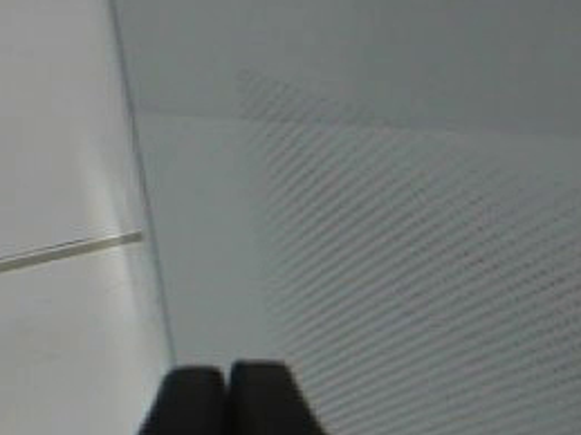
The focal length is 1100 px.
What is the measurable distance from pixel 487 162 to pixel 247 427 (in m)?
0.099

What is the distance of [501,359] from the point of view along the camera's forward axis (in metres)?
0.209

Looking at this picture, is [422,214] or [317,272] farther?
[317,272]

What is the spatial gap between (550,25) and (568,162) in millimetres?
23

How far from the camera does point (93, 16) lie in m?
0.810

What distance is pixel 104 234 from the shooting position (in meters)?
0.562

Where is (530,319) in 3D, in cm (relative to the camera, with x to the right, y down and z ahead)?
(4.2, 1.8, 19.9)

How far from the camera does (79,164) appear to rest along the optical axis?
24.71 inches

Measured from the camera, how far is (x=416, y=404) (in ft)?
0.765

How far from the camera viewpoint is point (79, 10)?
2.695 ft

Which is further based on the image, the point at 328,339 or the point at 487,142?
the point at 328,339

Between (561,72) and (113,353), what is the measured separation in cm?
34.4

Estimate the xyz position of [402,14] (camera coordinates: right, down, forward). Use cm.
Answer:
(1.9, -3.4, 18.8)

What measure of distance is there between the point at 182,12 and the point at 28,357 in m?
0.290

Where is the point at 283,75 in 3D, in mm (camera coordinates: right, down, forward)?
(-1, -28, 218)

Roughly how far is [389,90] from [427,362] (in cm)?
5.9

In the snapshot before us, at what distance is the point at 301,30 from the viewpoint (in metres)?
0.208

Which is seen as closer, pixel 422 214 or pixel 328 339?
pixel 422 214

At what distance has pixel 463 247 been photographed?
20.4 cm

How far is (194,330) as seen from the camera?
0.289 metres

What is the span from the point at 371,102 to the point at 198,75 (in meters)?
0.050
